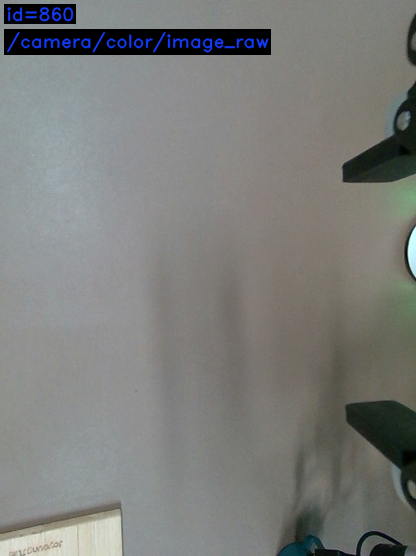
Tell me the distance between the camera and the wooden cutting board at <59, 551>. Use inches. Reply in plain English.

The depth is 22.2 inches.

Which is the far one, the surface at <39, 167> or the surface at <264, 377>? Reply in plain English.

the surface at <264, 377>

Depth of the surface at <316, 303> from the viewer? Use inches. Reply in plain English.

Its depth is about 26.2 inches.

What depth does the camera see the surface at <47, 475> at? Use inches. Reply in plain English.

I'd say 22.2 inches.

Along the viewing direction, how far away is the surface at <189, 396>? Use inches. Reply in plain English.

24.2 inches, roughly.

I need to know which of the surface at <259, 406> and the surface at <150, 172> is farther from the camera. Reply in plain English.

The surface at <259, 406>, it's more distant.

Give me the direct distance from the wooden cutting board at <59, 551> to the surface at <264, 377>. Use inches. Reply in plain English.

I get 15.9 inches.

